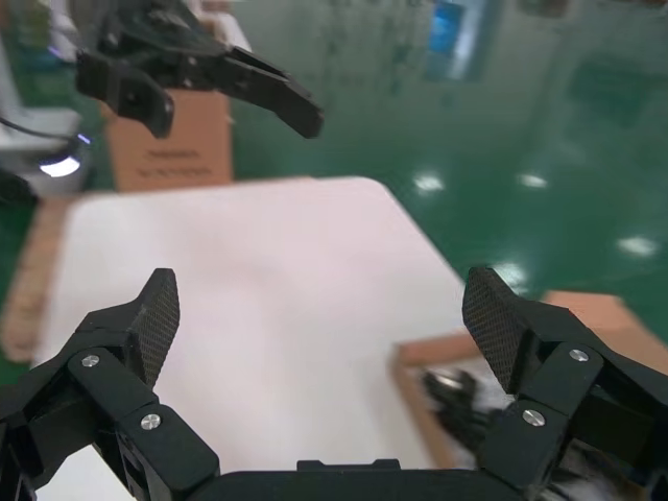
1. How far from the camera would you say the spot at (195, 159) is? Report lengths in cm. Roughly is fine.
~106 centimeters
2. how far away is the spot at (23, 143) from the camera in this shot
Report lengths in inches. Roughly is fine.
~44 inches
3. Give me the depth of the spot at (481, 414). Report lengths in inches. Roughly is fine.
~20 inches
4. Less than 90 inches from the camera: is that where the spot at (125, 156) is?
yes
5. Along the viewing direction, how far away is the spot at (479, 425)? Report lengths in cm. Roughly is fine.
~49 centimeters
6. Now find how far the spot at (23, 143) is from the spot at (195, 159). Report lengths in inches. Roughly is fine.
~19 inches
